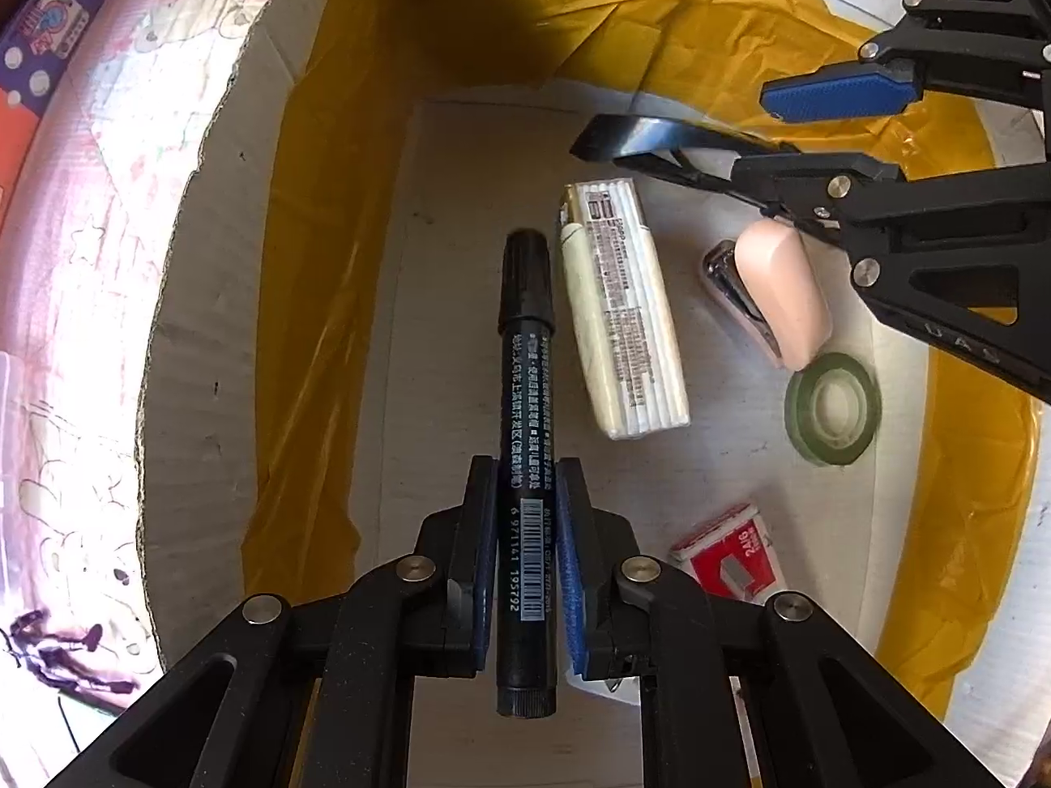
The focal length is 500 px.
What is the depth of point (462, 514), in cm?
9.6
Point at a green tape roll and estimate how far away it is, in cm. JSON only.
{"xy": [830, 404], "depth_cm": 18.4}
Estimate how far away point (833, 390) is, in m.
0.185
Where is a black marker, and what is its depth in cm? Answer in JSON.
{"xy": [524, 495], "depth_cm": 11.1}
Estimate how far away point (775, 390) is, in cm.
18.7
